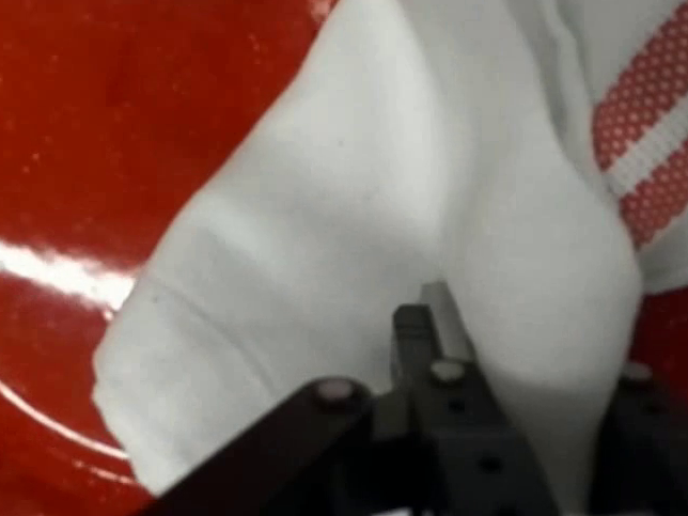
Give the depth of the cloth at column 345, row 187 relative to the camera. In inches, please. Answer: approximately 6.2 inches
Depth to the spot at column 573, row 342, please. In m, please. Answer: approximately 0.126 meters
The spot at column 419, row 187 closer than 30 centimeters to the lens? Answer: yes
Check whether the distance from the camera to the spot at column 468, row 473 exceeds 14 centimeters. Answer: no
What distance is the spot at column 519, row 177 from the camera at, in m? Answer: approximately 0.133 meters
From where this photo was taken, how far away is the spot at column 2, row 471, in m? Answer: approximately 0.193 meters
